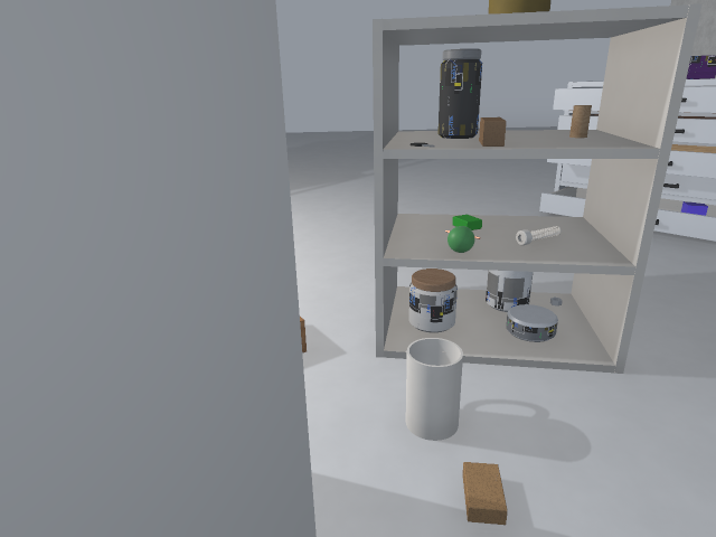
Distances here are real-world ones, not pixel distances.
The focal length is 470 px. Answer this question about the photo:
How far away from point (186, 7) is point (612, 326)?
2.473 ft

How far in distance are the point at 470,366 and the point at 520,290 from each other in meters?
0.214

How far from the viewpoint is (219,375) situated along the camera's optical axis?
0.317 m

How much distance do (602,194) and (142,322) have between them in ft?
2.647

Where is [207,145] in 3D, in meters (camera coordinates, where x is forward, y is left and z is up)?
(0.274, 0.088, 0.071)

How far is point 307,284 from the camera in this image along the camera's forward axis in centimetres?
110.8

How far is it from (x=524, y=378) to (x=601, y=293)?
0.726 feet

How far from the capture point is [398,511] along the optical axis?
514 mm

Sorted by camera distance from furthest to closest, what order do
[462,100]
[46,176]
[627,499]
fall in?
[462,100]
[627,499]
[46,176]

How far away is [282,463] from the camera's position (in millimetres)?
392

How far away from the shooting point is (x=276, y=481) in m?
0.391

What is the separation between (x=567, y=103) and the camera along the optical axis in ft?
4.800

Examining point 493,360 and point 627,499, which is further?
point 493,360

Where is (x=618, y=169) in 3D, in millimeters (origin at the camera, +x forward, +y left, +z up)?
(763, -421, 160)

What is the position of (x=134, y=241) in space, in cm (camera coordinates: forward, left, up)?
(25.1, 11.9, 1.5)

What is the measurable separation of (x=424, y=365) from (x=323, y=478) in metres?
0.180

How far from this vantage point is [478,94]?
0.763 m

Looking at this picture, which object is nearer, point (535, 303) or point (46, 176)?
point (46, 176)

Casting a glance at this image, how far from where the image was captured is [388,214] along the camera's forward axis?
2.624ft

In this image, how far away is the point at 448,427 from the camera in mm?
612

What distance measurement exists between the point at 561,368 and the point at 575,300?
254mm

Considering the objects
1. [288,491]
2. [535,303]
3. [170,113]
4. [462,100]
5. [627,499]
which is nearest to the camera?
[170,113]
